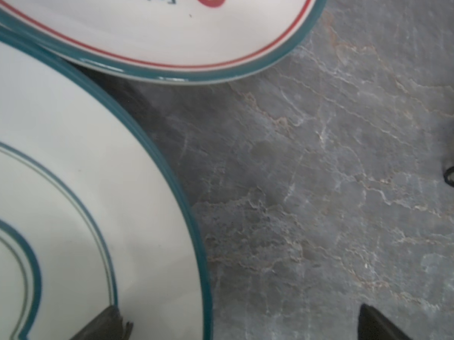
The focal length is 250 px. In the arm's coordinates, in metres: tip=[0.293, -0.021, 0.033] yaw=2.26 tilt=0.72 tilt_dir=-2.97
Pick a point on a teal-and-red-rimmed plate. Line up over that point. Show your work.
Teal-and-red-rimmed plate: pixel (159, 12)
Spot straight below the gripper: (218, 292)
Offset right in the picture ≈ -0.032 m
Offset up in the picture ≈ 0.123 m
Picture right, in the arm's axes = (cos(yaw), sin(yaw)) = (cos(2.26), sin(2.26)) = (-0.636, 0.772)
Picture up, in the arm's axes = (-sin(yaw), cos(yaw)) = (-0.772, -0.636)
Move = offset right * picture right + offset up * picture up = -0.032 * (-0.636, 0.772) + 0.123 * (-0.772, -0.636) = (-0.075, -0.103) m
Target = tip + move = (0.293, -0.021) + (-0.075, -0.103) = (0.218, -0.124) m
Distance to move = sqrt((-0.075)^2 + (-0.103)^2) = 0.127 m
Already lined up (within 0.02 m)? 0.127 >= 0.02, so no
